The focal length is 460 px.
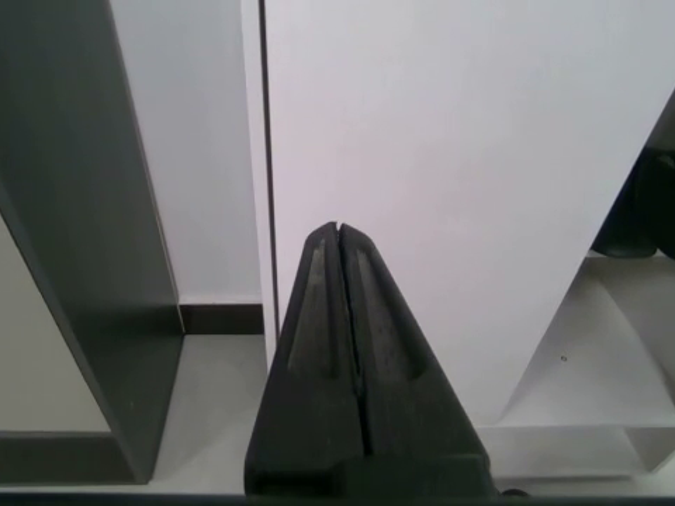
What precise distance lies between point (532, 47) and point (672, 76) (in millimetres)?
90

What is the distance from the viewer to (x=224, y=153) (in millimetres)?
605

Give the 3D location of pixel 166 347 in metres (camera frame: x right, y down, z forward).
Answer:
(-0.261, 0.145, 0.691)

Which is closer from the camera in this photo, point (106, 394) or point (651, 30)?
point (651, 30)

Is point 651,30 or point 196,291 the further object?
point 196,291

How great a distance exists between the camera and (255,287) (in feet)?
2.487

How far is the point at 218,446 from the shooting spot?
670 millimetres

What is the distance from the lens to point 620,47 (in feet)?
0.895

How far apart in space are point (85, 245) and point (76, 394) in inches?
6.17

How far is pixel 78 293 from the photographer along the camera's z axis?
1.340 feet

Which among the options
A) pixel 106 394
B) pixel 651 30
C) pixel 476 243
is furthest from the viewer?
pixel 106 394

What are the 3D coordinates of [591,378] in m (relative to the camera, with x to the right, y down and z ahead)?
(0.319, 0.160, 0.616)

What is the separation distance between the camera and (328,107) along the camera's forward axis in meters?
0.274

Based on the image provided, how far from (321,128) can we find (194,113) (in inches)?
13.50

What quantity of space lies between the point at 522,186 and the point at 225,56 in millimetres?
367

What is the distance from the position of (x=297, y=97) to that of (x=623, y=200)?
401 millimetres

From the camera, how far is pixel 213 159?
23.97 inches

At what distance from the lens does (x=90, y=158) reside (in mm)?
435

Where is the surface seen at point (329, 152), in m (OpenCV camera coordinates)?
(-0.006, -0.063, 0.294)

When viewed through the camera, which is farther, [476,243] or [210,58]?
[210,58]

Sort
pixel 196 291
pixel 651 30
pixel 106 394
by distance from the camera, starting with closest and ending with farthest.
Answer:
pixel 651 30 → pixel 106 394 → pixel 196 291

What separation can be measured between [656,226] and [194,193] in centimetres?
53.6

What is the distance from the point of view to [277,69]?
256 millimetres
